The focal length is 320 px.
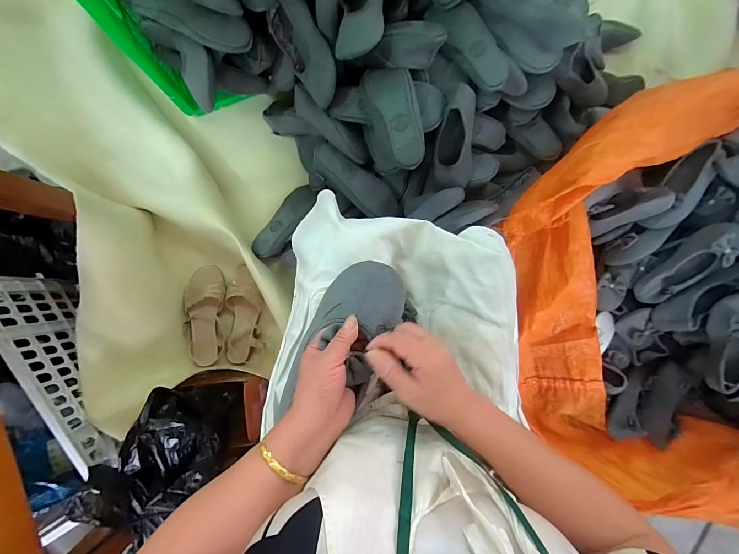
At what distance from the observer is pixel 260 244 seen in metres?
0.786

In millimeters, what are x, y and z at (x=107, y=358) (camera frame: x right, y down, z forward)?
(-555, 172, 684)

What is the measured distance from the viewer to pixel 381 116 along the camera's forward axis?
25.52 inches

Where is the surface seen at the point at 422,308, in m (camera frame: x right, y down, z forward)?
(0.081, 0.047, 0.492)

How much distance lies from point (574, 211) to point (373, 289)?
2.015ft

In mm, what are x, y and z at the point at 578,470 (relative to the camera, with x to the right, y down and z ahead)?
(218, 202, 339)

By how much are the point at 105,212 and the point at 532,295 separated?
978 mm

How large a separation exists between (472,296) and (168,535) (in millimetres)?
410

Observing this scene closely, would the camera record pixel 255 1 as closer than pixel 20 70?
Yes

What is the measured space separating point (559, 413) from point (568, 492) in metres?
0.641

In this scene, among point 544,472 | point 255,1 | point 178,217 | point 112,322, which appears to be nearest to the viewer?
point 544,472

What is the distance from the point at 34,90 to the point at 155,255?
0.503 m

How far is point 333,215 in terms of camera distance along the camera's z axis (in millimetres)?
455

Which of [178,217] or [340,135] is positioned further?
[178,217]

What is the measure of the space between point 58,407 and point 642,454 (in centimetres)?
137.7

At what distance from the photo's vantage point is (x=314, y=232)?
474 mm

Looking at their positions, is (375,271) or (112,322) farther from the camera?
(112,322)

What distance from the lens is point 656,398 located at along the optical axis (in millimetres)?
889

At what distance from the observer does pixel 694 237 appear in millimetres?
787

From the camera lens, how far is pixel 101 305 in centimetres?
67.4

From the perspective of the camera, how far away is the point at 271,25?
663mm

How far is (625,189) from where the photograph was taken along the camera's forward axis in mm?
832

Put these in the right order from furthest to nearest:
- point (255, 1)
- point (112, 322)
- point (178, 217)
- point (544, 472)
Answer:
point (178, 217)
point (112, 322)
point (255, 1)
point (544, 472)
